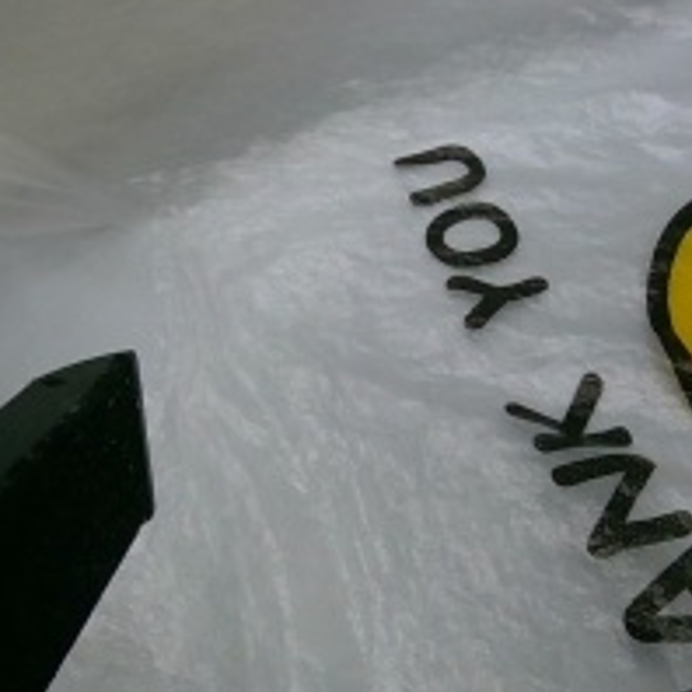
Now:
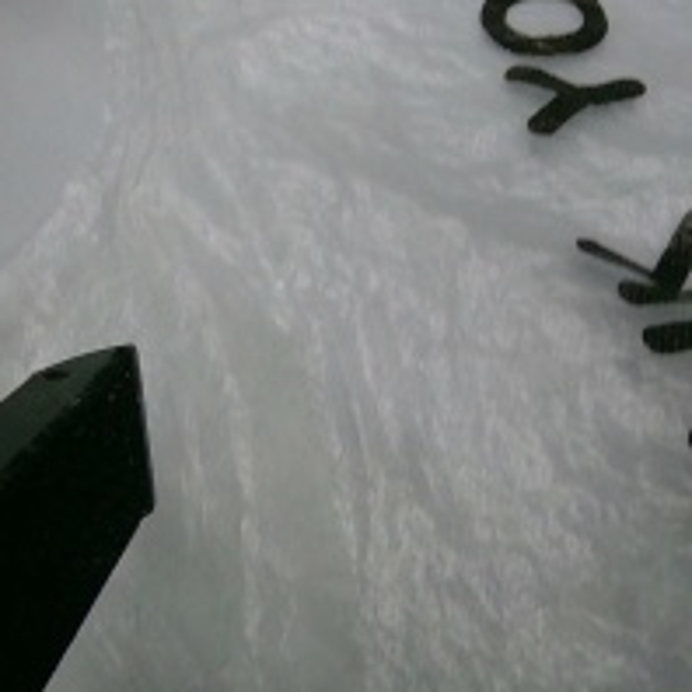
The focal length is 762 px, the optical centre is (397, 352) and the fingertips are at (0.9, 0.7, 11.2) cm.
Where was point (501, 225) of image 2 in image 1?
[450, 399]
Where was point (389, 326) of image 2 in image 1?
[376, 483]
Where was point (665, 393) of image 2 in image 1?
[569, 514]
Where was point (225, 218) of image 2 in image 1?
[253, 413]
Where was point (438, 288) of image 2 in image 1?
[408, 452]
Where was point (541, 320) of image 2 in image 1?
[481, 469]
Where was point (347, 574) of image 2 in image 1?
[361, 665]
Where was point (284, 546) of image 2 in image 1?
[315, 649]
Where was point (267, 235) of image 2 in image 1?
[284, 423]
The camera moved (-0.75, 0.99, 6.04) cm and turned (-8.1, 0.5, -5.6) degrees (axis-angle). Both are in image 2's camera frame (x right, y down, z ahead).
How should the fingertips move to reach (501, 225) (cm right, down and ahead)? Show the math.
In image 1: (450, 399)
Lens distortion: small
Corrected for the turn = (450, 399) rotated by (8.1, -0.5, 5.6) degrees = (444, 296)
Shift in y = 296 − 225 = 71 px
Pixels from centre = 296 − 352 = -56 px
Depth = (focal length × move down − pixels from centre × move ahead) ÷ shift = (762 × 0.99 − (-56) × 6.04) ÷ 71 = (754.38 − (-338.24)) ÷ 71 = 1092.62 ÷ 71 = 15.4 cm
Right of the camera = (x − centre x) × depth ÷ focal length = (501 − 397) × 15.4 ÷ 762 = 2.1 cm
Down from the camera = (y − centre y) × depth ÷ focal length = (225 − 352) × 15.4 ÷ 762 = -2.6 cm
Offset = (right, down, depth) − fingertips = (2.1, -2.6, 15.4) − (0.9, 0.7, 11.2) = (1.2, -3.3, 4.2) cm
Between the fingers? no
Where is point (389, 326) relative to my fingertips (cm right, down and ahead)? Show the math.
In image 1: (376, 483)
Lens distortion: small
Corrected for the turn = (376, 483) rotated by (8.1, -0.5, 5.6) degrees = (362, 371)
Shift in y = 371 − 326 = 45 px
Pixels from centre = 371 − 352 = 19 px
Depth = (focal length × move down − pixels from centre × move ahead) ÷ shift = (762 × 0.99 − 19 × 6.04) ÷ 45 = (754.38 − 114.76) ÷ 45 = 639.62 ÷ 45 = 14.2 cm
Right of the camera = (x − centre x) × depth ÷ focal length = (389 − 397) × 14.2 ÷ 762 = -0.1 cm
Down from the camera = (y − centre y) × depth ÷ focal length = (326 − 352) × 14.2 ÷ 762 = -0.5 cm
Offset = (right, down, depth) − fingertips = (-0.1, -0.5, 14.2) − (0.9, 0.7, 11.2) = (-1.0, -1.2, 3.0) cm
Between the fingers? no
